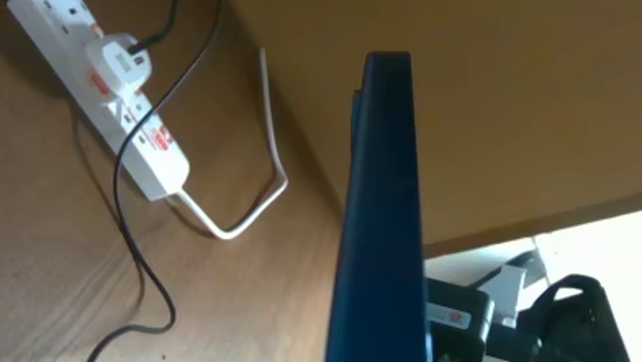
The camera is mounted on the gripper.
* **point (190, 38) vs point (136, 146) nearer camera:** Point (136, 146).
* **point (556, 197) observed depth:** 88.2 cm.
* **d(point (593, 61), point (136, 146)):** 64.3 cm.
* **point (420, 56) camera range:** 82.7 cm.
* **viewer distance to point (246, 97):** 80.5 cm.
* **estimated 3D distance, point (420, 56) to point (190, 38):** 33.6 cm.
